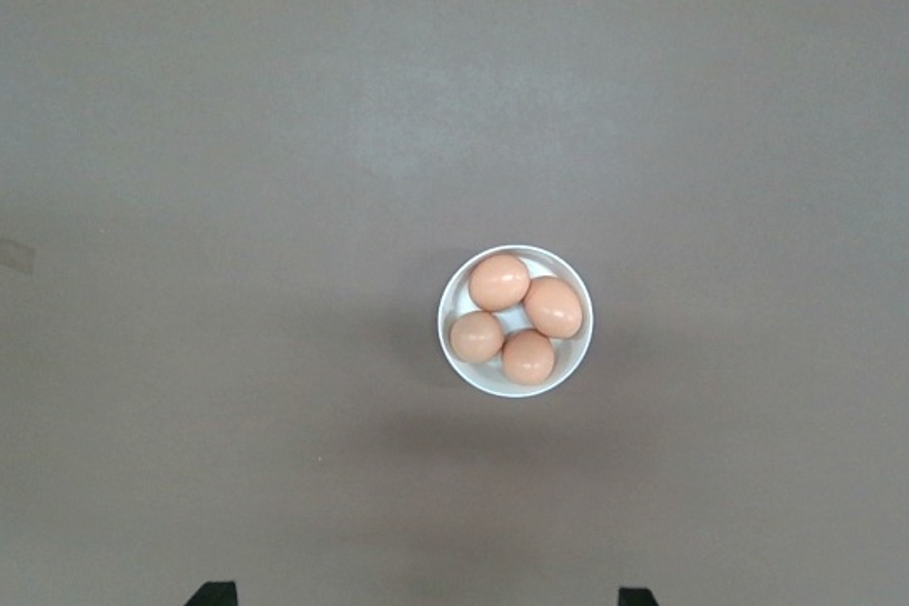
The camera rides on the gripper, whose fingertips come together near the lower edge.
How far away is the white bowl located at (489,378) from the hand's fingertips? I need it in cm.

It measures 35.4 cm.

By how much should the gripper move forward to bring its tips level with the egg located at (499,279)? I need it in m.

That'd be 0.338 m.

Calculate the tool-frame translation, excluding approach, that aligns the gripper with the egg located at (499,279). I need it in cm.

It's 3.2 cm right and 8.6 cm up in the gripper's frame.

